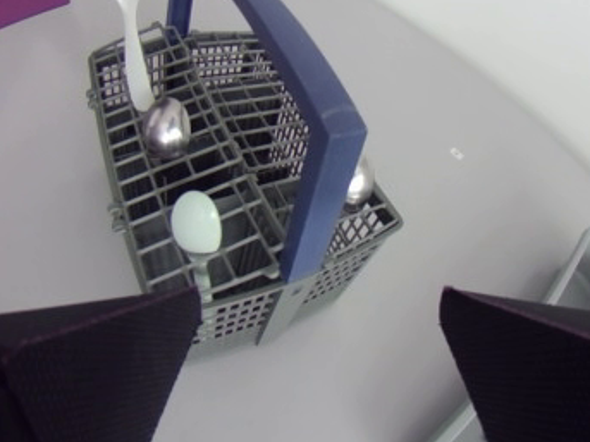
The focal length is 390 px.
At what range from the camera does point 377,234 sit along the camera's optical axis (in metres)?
0.215

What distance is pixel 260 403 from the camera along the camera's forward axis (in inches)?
10.22

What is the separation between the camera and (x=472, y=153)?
48.2 centimetres

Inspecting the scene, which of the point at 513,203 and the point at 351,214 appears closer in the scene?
the point at 351,214

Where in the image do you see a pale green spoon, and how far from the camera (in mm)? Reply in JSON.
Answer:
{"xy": [198, 226], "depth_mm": 154}

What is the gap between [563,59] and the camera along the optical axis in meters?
0.513

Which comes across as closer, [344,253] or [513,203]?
[344,253]

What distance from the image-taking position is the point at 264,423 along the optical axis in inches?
9.88

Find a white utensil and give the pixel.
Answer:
(138, 52)

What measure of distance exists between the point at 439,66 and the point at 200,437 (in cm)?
64.5

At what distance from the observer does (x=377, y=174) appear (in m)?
0.415

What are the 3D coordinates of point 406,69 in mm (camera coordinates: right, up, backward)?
(176, 240, -570)

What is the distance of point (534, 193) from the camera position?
468 millimetres

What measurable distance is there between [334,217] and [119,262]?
0.215 metres

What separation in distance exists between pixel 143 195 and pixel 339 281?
0.443 feet

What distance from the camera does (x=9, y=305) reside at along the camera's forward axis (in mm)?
248

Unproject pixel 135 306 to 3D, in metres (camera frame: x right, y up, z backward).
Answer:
(-0.031, -0.017, -0.070)

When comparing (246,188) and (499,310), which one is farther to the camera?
(246,188)

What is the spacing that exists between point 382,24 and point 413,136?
31.9 centimetres
